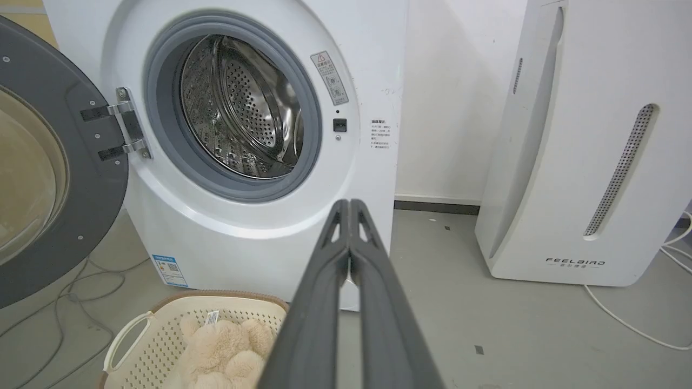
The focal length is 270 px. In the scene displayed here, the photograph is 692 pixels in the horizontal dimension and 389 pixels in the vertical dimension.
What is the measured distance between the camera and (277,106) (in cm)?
82.6

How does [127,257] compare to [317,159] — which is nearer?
[317,159]

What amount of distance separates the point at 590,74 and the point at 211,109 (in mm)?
922

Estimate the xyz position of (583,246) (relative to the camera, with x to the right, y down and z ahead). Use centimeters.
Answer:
(58.1, 13.5, 63.3)

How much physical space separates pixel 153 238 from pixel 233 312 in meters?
0.281

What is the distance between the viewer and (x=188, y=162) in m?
0.539

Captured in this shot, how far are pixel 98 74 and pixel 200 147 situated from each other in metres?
0.212

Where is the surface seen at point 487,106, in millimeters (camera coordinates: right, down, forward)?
(454, -272, 846)

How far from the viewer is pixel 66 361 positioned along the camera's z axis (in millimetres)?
564

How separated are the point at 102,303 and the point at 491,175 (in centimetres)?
116.5

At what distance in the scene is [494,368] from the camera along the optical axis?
54.7cm

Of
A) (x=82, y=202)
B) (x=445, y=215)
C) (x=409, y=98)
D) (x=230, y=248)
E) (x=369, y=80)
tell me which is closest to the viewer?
(x=369, y=80)

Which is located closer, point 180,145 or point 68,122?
point 68,122

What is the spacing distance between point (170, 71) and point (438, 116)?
0.753m

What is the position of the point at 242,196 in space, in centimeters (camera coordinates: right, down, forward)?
(-21.4, 1.0, 55.0)

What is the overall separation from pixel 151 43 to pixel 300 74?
10.39 inches

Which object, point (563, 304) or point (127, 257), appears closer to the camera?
point (563, 304)

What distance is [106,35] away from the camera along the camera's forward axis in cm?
42.1

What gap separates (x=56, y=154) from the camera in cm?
40.8

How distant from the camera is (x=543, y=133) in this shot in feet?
1.839

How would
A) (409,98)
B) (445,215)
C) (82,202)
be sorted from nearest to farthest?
(82,202)
(409,98)
(445,215)

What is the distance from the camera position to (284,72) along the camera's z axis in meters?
0.410

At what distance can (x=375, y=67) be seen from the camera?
0.376 metres
